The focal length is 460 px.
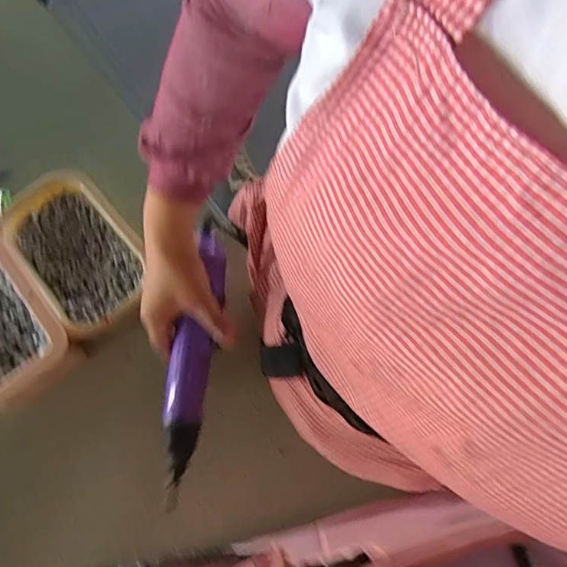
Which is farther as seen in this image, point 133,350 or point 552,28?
point 133,350

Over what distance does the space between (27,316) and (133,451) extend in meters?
0.21

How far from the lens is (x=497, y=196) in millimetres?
164

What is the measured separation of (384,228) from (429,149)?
0.115ft

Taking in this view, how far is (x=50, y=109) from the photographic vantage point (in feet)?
4.30

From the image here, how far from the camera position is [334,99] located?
0.20 metres

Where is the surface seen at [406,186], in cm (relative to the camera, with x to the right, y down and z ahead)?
(4.9, -3.9, 18.6)

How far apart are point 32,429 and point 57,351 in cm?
13.9

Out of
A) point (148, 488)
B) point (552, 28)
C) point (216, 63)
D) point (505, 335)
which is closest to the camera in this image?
point (552, 28)

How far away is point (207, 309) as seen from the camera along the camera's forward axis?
43.8 cm

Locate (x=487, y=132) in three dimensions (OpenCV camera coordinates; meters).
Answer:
(0.070, -0.052, 0.159)

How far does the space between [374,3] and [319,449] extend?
0.38 m

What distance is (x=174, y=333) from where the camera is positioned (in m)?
0.47

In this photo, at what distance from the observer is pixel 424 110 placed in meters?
0.17

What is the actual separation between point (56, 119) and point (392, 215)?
142.5 centimetres

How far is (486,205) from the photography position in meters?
0.17

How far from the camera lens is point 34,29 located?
1.09 metres

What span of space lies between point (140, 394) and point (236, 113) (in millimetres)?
373

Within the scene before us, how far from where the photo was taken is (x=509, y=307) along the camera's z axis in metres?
0.17

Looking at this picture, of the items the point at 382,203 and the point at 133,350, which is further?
the point at 133,350

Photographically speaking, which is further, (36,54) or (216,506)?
(36,54)

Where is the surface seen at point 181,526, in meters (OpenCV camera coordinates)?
(-0.115, 0.271, 0.514)

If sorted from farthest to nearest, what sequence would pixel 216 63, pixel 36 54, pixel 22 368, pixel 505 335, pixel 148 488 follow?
pixel 36 54
pixel 148 488
pixel 22 368
pixel 216 63
pixel 505 335
